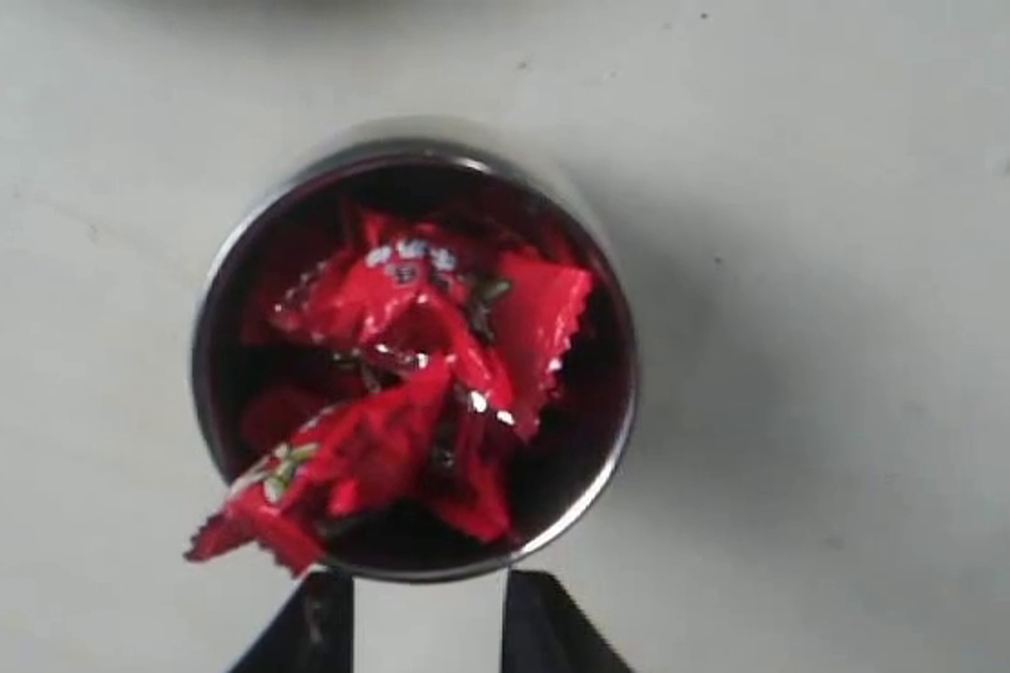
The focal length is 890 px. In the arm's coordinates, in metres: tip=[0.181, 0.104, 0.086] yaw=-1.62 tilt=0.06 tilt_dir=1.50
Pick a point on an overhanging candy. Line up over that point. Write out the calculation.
Overhanging candy: pixel (267, 517)
Spot straight below the gripper: (436, 580)
Offset right in the picture ≈ -0.022 m
Offset up in the picture ≈ 0.016 m
Picture right, in the arm's axes = (cos(yaw), sin(yaw)) = (cos(-1.62), sin(-1.62)) = (-0.049, -0.999)
Picture up, in the arm's axes = (-sin(yaw), cos(yaw)) = (0.999, -0.049)
Move = offset right · picture right + offset up · picture up = -0.022 · (-0.049, -0.999) + 0.016 · (0.999, -0.049) = (0.017, 0.021) m
Goal = tip + move = (0.181, 0.104) + (0.017, 0.021) = (0.198, 0.125) m
Distance to move = √(0.017² + 0.021²) = 0.027 m
Already lined up (within 0.02 m)? 0.027 ≥ 0.02, so no
